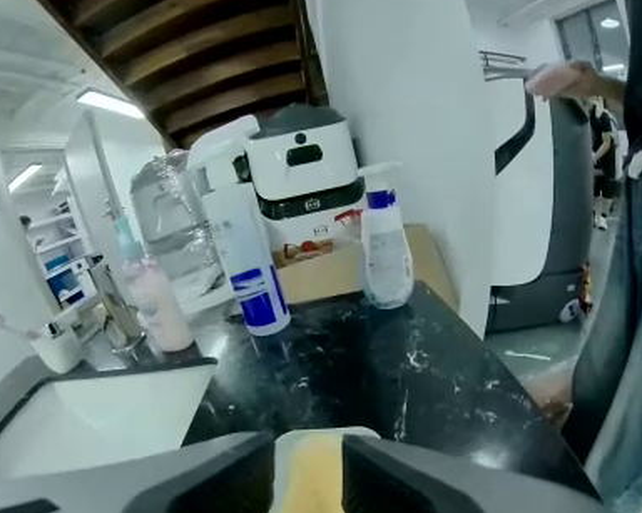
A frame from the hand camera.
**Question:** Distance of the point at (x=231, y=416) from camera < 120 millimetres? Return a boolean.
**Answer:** False

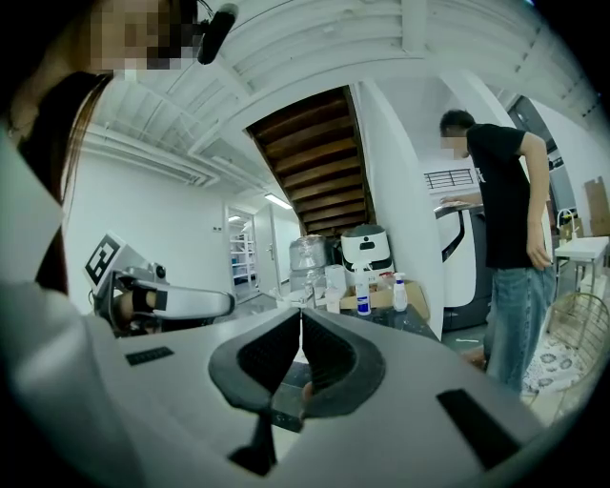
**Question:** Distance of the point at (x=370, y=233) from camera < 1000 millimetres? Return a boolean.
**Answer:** False

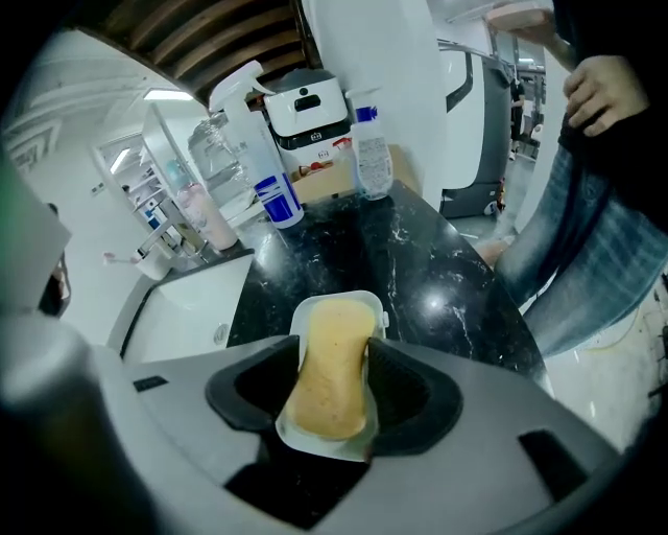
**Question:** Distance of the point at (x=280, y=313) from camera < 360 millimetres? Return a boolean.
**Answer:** True

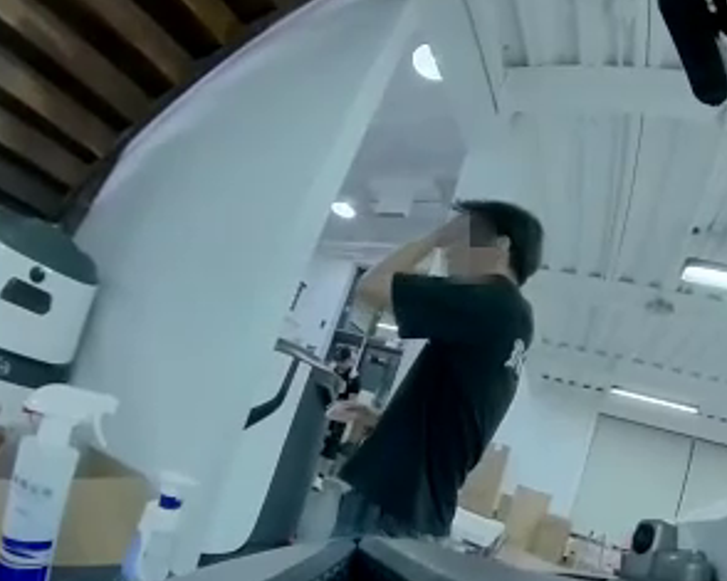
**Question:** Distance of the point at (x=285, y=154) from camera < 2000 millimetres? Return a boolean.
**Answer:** True

